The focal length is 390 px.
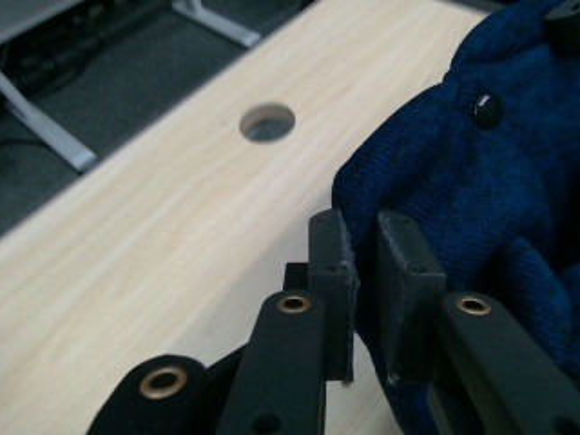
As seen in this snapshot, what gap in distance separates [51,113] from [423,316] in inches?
75.77

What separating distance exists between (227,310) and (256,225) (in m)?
0.066

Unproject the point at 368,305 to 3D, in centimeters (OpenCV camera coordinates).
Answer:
(2.0, 2.3, 9.9)

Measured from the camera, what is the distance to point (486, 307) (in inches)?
2.59

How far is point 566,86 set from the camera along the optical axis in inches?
5.78

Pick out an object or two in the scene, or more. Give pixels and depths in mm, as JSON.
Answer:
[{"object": "black button", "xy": [486, 109], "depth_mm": 118}]

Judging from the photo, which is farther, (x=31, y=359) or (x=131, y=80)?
(x=131, y=80)

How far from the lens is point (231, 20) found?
71.93 inches

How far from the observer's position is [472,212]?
0.349 feet

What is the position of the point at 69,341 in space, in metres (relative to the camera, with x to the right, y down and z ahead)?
(-0.143, 0.081, 0.268)

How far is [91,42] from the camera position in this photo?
6.261ft

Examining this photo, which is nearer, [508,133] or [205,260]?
[508,133]

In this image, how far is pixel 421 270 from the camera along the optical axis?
0.074 meters

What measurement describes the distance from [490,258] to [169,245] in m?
0.238

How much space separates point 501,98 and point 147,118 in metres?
1.619

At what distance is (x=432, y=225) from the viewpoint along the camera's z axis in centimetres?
10.4

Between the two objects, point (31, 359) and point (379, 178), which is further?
point (31, 359)

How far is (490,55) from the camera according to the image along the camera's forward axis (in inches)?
5.49
